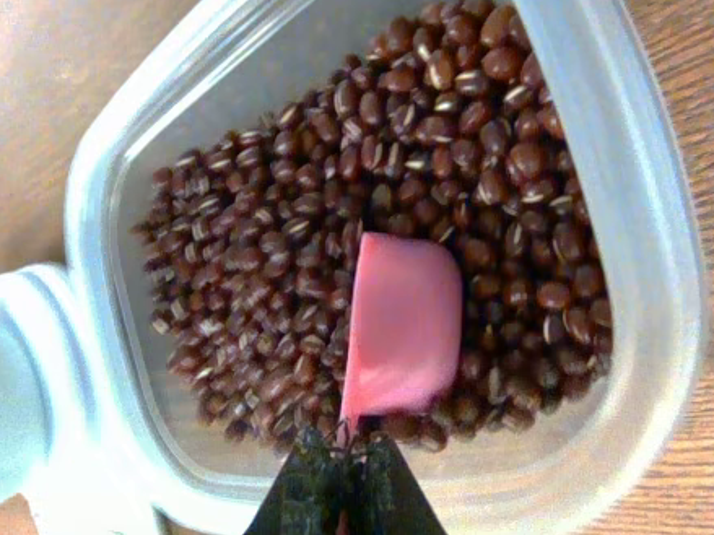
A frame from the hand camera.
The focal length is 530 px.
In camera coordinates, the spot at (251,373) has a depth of 6.0 in.
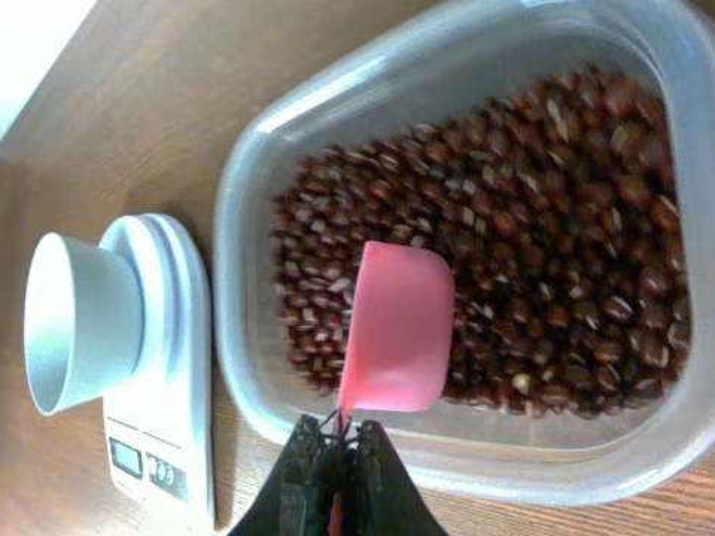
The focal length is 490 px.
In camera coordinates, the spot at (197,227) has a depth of 14.0 in.
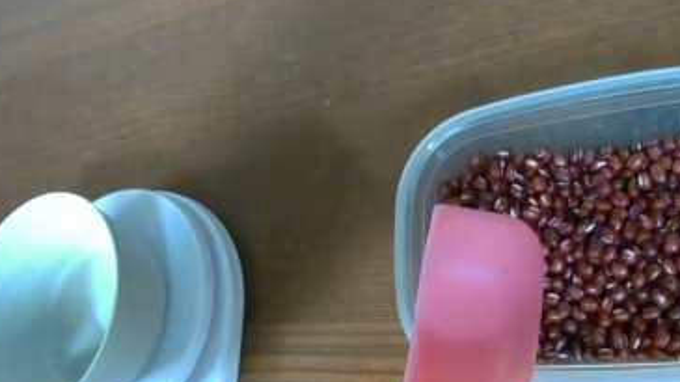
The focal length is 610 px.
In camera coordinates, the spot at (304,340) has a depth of 13.5 in.
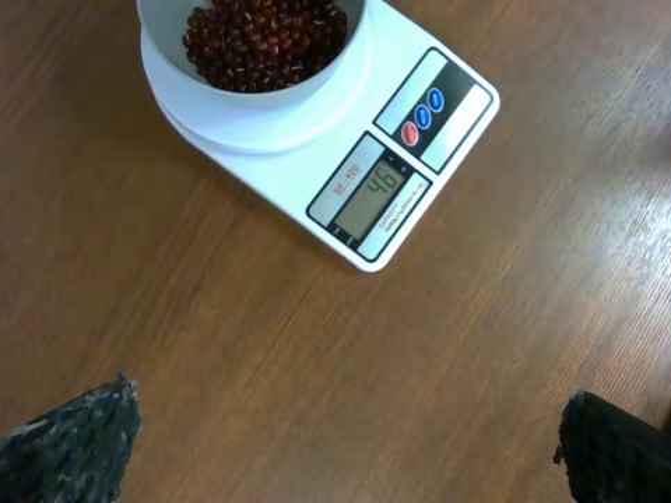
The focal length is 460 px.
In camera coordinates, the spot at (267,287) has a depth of 12.1 in.
